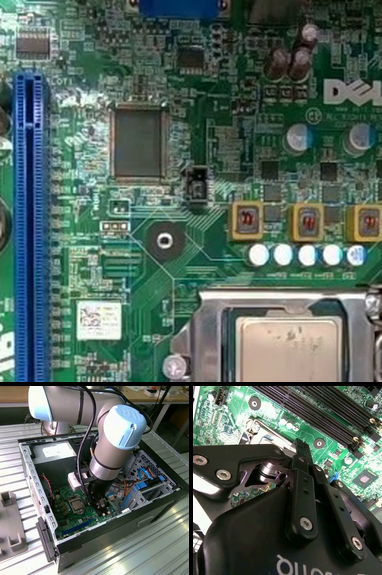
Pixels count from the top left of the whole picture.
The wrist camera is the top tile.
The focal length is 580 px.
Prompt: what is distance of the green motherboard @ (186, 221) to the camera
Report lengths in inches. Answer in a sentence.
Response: Measured from the camera, the green motherboard @ (186, 221) is 7.0 in away.

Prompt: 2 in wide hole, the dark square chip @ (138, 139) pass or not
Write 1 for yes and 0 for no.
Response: 1

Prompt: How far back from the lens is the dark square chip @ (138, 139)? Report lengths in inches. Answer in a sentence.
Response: From the look of it, the dark square chip @ (138, 139) is 6.9 in from the camera.

